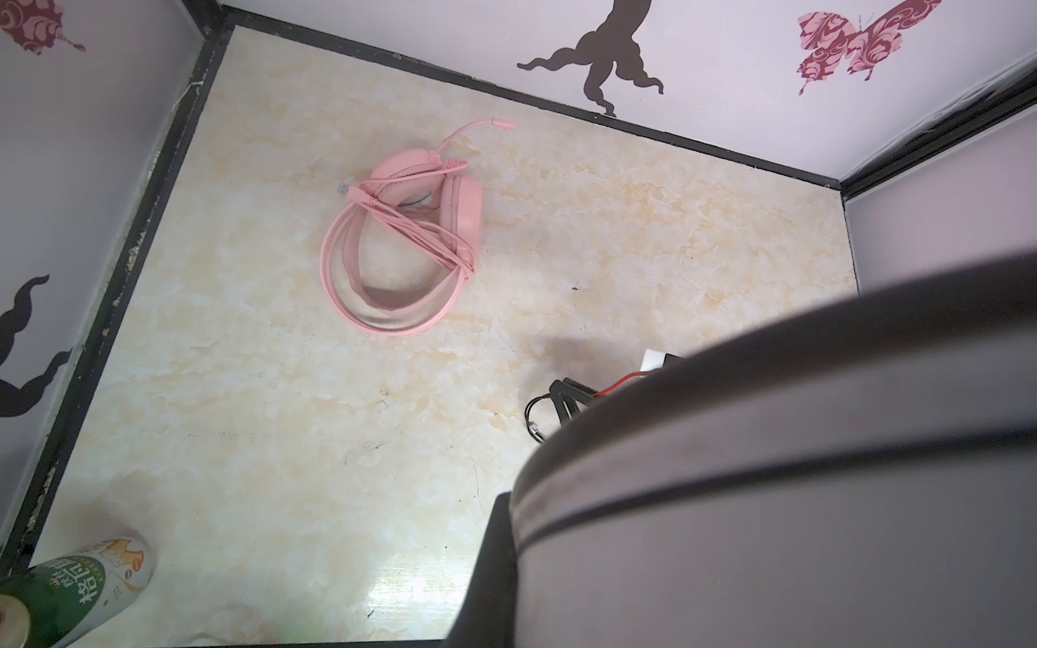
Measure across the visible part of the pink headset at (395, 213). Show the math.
Real span ≈ 16.8 cm
Endpoints: (348, 200), (480, 238)
Apparent span = √((480 − 348)² + (238 − 200)²) = 137 px
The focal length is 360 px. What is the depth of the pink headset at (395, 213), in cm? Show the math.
Depth = focal length × real span / apparent span = 360 × 16.8 / 137 = 44.1 cm
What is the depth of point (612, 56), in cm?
57.9
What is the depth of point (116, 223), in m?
0.449
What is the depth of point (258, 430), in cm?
41.0
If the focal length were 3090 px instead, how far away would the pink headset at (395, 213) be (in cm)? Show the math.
Depth = focal length × real span / apparent span = 3090 × 16.8 / 137 = 378.9 cm
